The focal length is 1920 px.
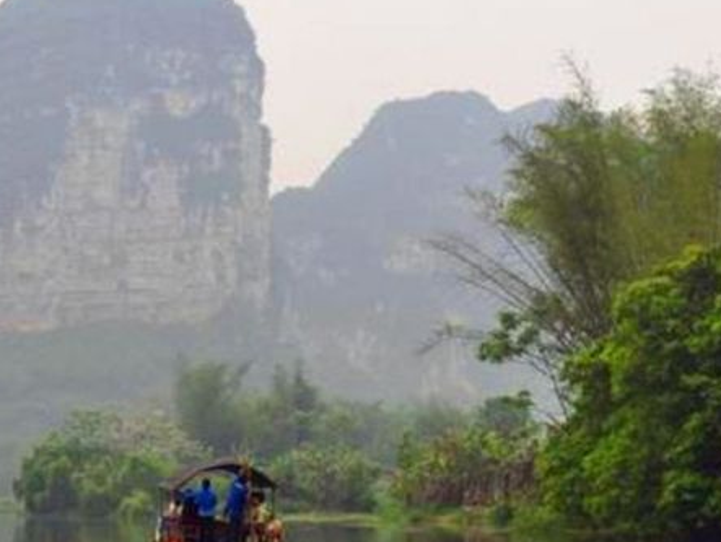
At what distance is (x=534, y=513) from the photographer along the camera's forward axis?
41.4 m

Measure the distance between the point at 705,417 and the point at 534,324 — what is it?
11626mm

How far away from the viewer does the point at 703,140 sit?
3612cm

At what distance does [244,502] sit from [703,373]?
8483 mm

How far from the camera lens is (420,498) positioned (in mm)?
54192

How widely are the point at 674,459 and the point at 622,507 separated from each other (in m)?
2.31

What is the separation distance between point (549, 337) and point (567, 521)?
6.58 metres

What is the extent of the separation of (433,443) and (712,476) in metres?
25.2

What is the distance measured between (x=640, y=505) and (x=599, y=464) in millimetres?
1031

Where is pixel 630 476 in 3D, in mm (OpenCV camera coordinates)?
(4543, 3450, 32240)

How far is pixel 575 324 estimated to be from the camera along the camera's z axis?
39.7m

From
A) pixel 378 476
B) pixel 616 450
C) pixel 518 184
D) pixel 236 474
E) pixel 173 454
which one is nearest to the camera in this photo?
pixel 236 474

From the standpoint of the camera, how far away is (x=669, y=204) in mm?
36403

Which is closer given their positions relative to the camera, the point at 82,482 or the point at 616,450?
the point at 616,450

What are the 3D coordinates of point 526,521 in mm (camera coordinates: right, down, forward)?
(3599, 5434, 41641)

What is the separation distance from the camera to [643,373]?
31734mm

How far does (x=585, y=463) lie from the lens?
3370 centimetres

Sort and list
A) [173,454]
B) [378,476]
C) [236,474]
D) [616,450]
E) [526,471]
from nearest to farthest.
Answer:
[236,474] < [616,450] < [526,471] < [378,476] < [173,454]

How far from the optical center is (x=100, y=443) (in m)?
78.3

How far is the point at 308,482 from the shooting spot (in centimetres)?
6542

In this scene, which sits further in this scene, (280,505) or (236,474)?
(280,505)

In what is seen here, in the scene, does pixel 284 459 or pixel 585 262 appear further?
pixel 284 459

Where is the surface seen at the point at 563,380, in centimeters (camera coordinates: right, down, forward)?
(385, 207, 3635)
